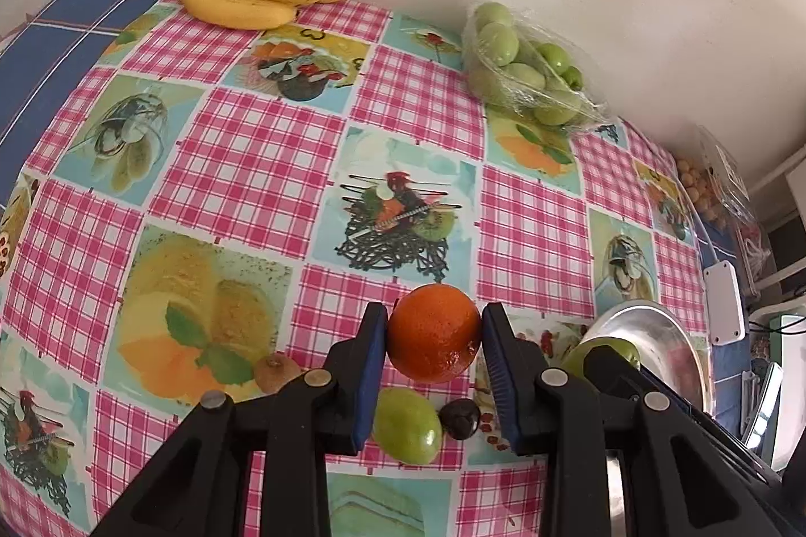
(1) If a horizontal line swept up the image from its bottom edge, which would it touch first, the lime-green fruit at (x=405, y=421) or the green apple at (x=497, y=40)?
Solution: the lime-green fruit
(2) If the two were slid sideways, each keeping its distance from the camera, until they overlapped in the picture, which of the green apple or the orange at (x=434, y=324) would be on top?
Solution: the orange
